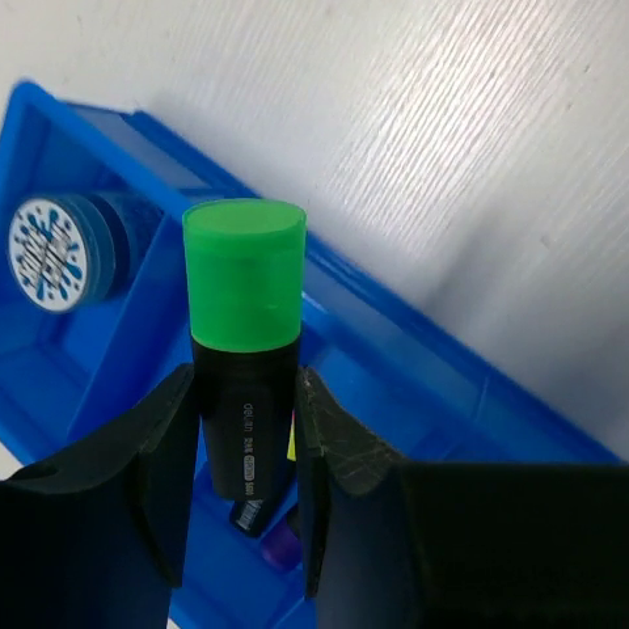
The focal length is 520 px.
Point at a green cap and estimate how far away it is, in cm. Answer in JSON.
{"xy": [243, 243], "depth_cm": 10.9}
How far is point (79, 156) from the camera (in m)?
0.289
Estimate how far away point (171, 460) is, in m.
0.098
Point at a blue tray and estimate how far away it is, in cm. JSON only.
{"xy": [400, 374], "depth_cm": 18.9}
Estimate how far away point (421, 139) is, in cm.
24.4
